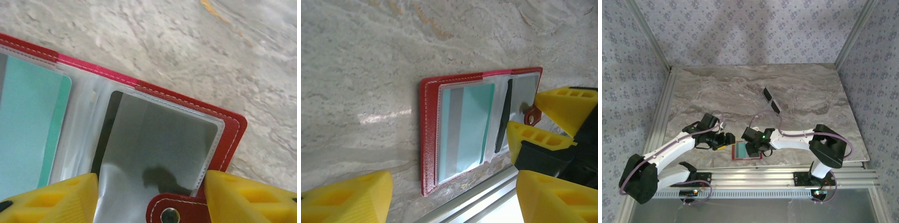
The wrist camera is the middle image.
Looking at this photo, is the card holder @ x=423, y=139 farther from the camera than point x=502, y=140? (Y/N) N
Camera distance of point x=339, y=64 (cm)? Roughly 9.5 cm from the viewpoint.
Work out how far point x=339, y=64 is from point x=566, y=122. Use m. About 0.217 m apart.
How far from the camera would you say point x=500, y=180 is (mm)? It's about 252 mm away.
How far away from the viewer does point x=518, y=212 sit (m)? It's about 0.347 m away.
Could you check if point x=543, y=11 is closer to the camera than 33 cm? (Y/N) Y
